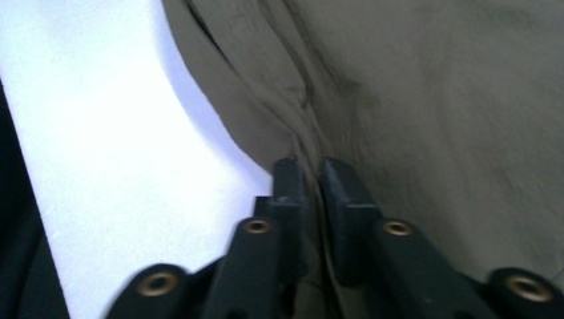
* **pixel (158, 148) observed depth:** 12.0 centimeters.
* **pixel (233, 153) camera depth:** 11.3 centimeters.
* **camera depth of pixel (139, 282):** 5.6 centimeters.
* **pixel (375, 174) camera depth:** 11.7 centimeters.
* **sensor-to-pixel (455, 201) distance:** 11.2 centimeters.
